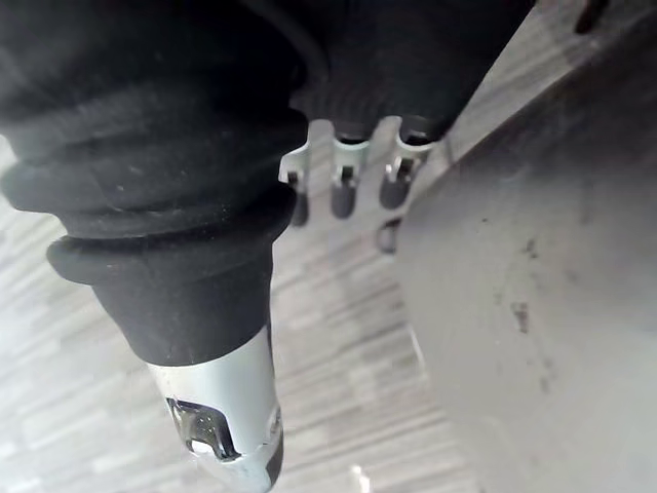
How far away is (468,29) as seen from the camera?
6.8 cm

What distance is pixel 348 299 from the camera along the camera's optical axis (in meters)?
0.535

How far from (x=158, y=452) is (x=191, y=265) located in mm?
762

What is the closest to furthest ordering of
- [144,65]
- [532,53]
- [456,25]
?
[144,65], [456,25], [532,53]

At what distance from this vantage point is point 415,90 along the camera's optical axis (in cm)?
8.9

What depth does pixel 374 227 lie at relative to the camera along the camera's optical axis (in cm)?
53.7

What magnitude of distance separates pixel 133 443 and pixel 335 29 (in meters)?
0.837

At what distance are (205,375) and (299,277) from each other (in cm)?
48.6

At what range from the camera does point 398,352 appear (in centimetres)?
51.1

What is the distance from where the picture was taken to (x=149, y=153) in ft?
0.156

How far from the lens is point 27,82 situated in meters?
0.039

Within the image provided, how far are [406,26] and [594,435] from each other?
0.120 m

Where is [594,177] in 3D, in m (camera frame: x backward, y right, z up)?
(-0.079, 0.071, 0.021)

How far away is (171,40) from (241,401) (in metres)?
0.076

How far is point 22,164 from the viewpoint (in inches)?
1.91

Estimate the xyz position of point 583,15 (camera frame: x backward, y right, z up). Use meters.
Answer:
(-0.455, 0.402, 0.373)

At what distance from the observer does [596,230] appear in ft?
0.258

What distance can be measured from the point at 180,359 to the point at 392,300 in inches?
18.67

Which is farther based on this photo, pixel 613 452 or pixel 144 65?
pixel 613 452

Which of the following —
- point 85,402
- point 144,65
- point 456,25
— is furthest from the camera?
point 85,402

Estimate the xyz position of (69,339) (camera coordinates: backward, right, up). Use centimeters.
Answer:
(-70.4, -58.4, -18.7)

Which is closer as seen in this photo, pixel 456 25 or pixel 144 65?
pixel 144 65

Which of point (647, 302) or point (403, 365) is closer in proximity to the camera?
point (647, 302)
